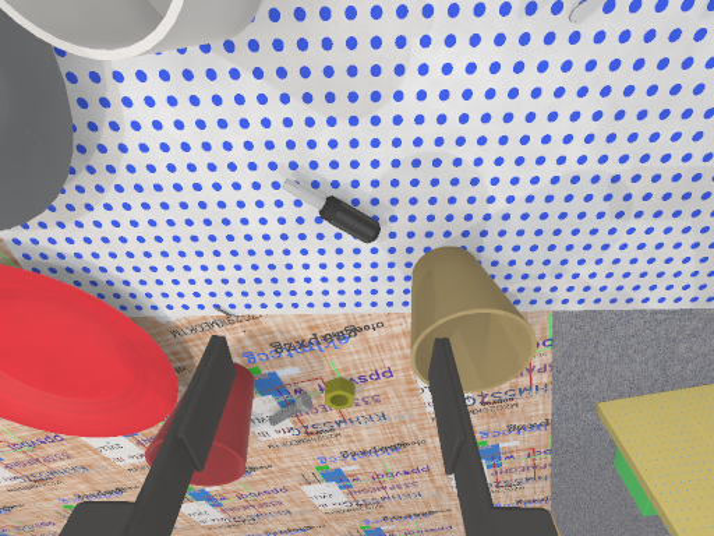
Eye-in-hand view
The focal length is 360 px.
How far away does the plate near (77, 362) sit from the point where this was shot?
approximately 37.2 centimetres
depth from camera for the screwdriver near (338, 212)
approximately 25.6 centimetres
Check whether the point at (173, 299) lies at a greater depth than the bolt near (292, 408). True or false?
false
